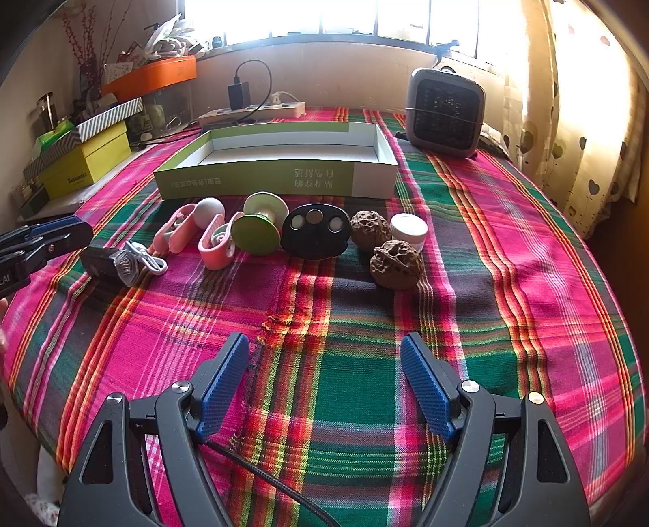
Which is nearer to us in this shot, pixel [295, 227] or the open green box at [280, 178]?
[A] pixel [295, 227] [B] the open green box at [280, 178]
A
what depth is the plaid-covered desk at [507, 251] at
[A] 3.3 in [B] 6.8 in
B
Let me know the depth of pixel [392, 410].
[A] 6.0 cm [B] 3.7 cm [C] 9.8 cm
C
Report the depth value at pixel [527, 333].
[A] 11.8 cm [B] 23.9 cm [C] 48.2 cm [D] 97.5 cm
A
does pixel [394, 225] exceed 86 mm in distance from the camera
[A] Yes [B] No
A
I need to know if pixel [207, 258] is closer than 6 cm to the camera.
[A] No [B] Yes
A
